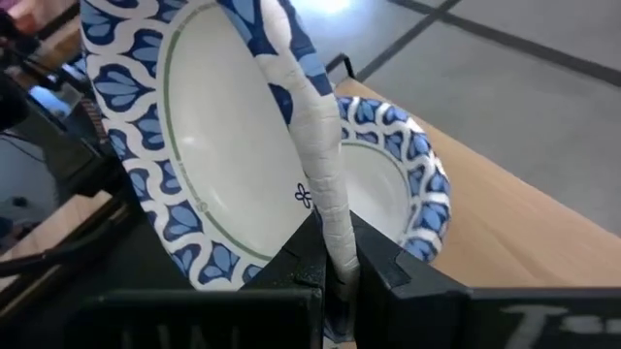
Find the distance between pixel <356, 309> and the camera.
Around 8.1 centimetres
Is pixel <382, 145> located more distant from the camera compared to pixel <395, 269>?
Yes
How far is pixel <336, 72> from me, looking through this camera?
Around 36.6 centimetres
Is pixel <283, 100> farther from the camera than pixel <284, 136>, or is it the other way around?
Pixel <284, 136>
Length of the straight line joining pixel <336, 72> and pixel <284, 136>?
Around 24.0 centimetres
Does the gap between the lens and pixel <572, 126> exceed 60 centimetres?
Yes
